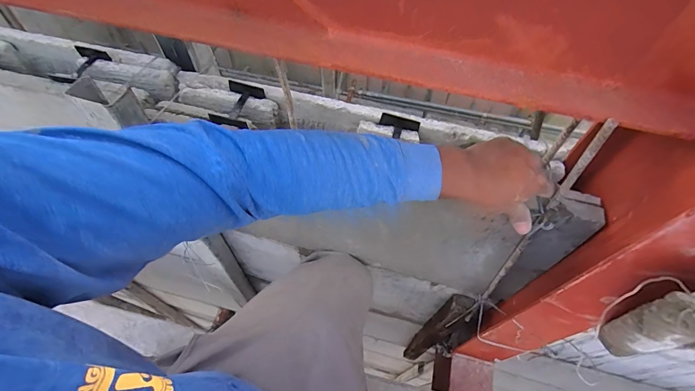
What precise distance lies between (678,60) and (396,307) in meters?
0.83

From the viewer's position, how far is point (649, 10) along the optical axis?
0.30m

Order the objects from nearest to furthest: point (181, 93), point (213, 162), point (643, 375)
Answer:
point (213, 162)
point (181, 93)
point (643, 375)

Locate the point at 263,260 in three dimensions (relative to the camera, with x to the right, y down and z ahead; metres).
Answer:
(-0.235, 0.181, 1.004)

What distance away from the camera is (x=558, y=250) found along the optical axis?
0.56 meters

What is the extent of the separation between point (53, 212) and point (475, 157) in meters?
0.39

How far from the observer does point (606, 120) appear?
13.46 inches

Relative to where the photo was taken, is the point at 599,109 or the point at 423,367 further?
the point at 423,367

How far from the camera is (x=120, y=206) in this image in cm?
25.3

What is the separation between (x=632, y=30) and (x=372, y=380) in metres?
0.81

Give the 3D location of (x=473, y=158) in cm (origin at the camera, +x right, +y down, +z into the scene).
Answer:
(14.5, -4.2, 41.4)

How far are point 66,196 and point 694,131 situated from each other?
0.53m

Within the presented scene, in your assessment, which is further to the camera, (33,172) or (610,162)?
(610,162)

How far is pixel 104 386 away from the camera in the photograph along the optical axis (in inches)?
8.94

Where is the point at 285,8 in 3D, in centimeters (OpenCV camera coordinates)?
(-6.8, -20.6, 39.7)

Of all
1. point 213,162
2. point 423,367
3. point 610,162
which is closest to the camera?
point 213,162

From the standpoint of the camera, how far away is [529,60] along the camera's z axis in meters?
0.37

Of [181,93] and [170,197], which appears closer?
[170,197]

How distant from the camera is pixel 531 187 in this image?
1.363 ft

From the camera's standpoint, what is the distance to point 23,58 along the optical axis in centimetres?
67.9

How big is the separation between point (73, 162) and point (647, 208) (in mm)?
564

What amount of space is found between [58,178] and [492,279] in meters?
0.67

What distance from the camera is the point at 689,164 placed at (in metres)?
0.37
